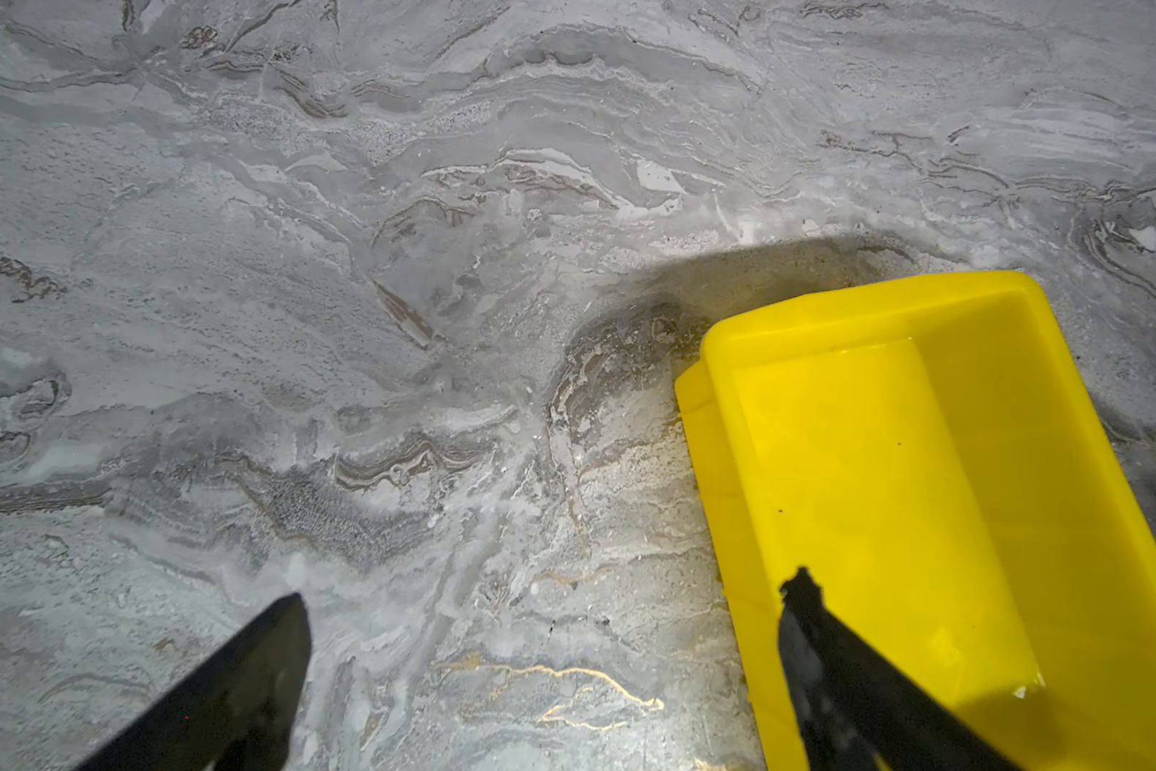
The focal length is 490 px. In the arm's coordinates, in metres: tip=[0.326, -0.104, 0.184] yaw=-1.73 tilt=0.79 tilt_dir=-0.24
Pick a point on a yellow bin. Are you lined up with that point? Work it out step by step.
Yellow bin: pixel (903, 455)
Spot straight below the gripper: (528, 568)
Error right in the picture ≈ 0.223 m
Error up in the picture ≈ 0.056 m
Picture right, in the arm's axes = (cos(yaw), sin(yaw)) = (cos(-1.73), sin(-1.73)) = (-0.159, -0.987)
Picture up, in the arm's axes = (-sin(yaw), cos(yaw)) = (0.987, -0.159)
Move = error right × picture right + error up × picture up = 0.223 × (-0.159, -0.987) + 0.056 × (0.987, -0.159) = (0.020, -0.229) m
New position = tip + move = (0.326, -0.104) + (0.020, -0.229) = (0.346, -0.333) m
Distance to move = √(0.020² + (-0.229)²) = 0.230 m
Lined up (within 0.02 m)? 0.230 ≥ 0.02, so no
